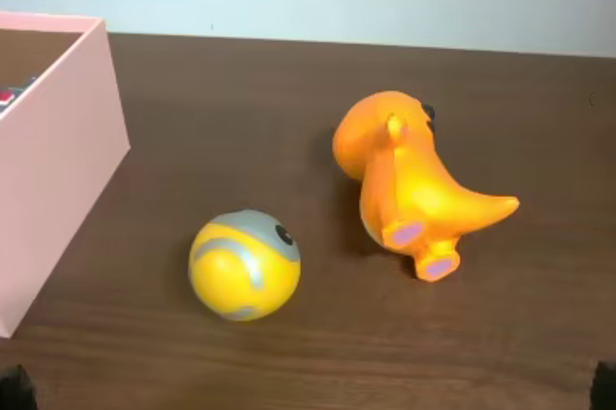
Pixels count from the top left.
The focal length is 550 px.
Width-wise, the yellow ball at 245,266 comes in at 5.5 cm.
Straight-line distance, the orange dinosaur at 413,183 to the white-walled box at 19,183: 20.7 cm.
